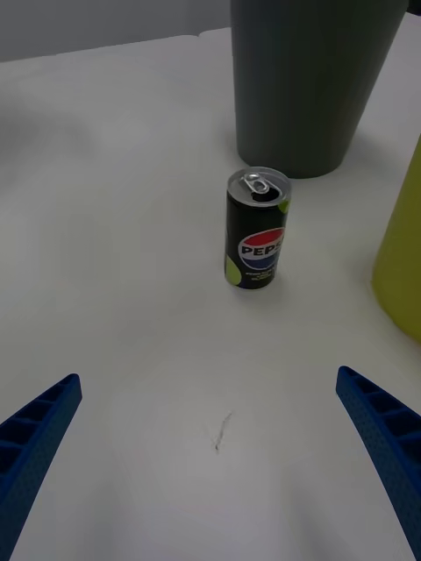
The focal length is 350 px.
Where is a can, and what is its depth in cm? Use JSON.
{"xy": [257, 230], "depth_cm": 27.5}
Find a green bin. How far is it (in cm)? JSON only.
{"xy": [401, 255], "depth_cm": 27.9}
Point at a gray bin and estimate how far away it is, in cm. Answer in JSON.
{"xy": [307, 82], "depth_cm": 35.8}
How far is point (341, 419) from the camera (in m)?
0.255
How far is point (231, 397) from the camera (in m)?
0.263
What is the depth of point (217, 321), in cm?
30.9
